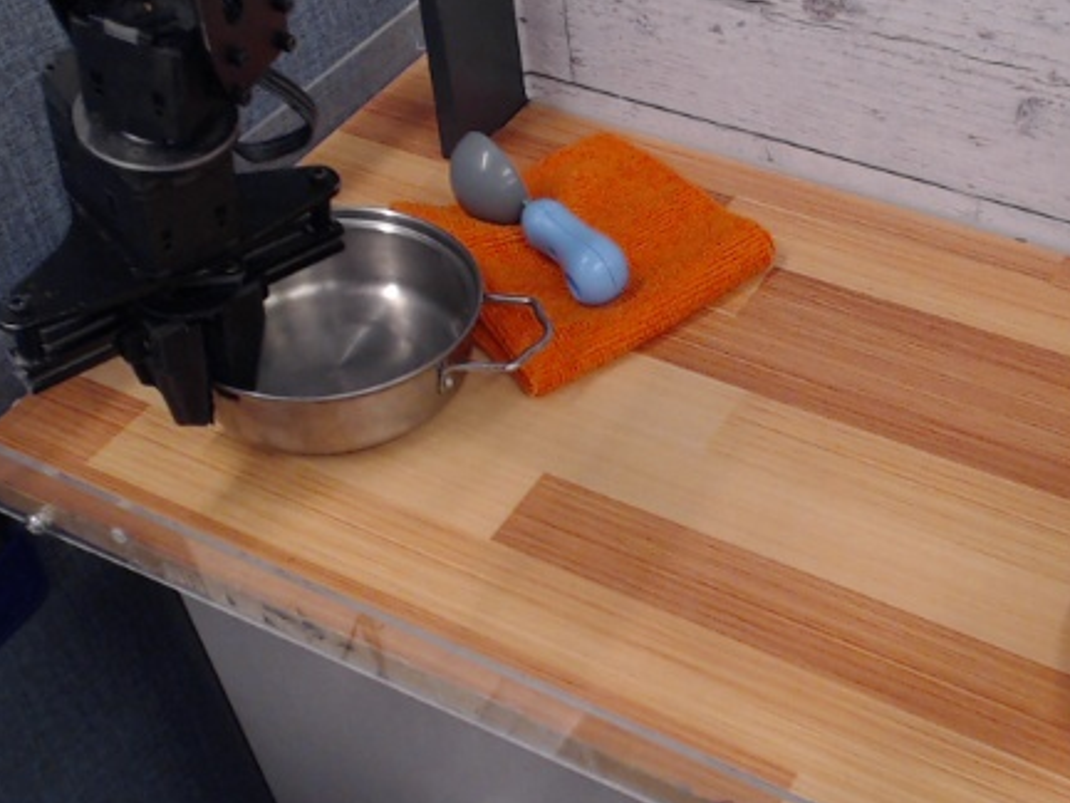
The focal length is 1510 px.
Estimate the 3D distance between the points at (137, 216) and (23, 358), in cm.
5.3
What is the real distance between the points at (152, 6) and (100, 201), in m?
0.070
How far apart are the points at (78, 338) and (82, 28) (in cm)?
9.4
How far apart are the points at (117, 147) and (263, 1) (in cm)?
5.2
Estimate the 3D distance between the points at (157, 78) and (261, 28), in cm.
3.0
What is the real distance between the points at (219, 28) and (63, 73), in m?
0.064
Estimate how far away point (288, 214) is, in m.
0.438
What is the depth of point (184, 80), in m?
0.367
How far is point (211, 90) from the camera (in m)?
0.381
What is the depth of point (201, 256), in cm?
41.8
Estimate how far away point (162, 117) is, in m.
0.376
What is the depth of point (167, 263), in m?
0.410
